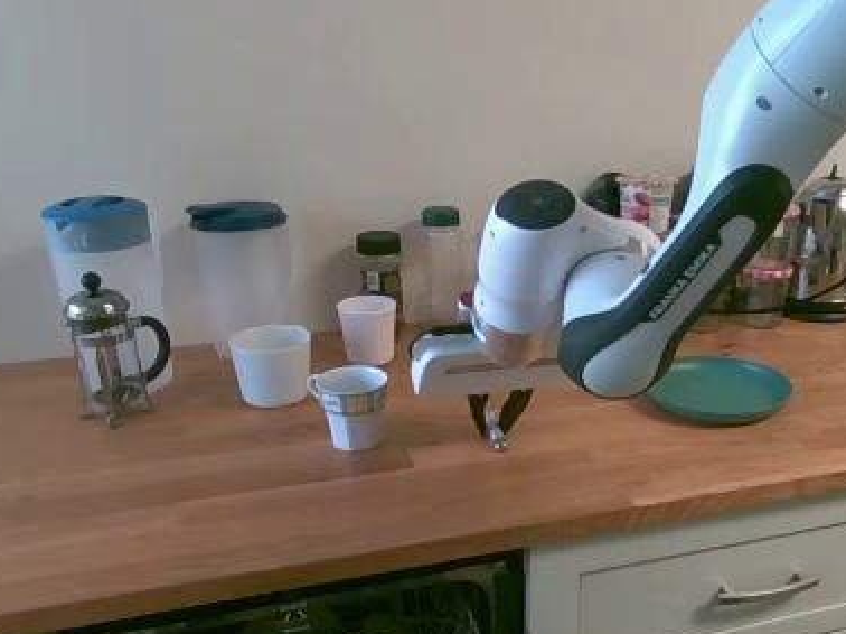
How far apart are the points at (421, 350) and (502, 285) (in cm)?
13.4
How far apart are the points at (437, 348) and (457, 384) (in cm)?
5.9
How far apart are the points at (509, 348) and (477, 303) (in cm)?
5.3
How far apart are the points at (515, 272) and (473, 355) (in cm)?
13.7
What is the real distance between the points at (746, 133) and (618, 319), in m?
0.172
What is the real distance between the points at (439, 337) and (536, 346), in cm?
9.8
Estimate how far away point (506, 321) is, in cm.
84.2
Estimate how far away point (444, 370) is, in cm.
91.6
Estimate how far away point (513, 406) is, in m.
1.004
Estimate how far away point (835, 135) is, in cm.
64.3
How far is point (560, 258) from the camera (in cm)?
78.5
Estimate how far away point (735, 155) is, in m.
0.641
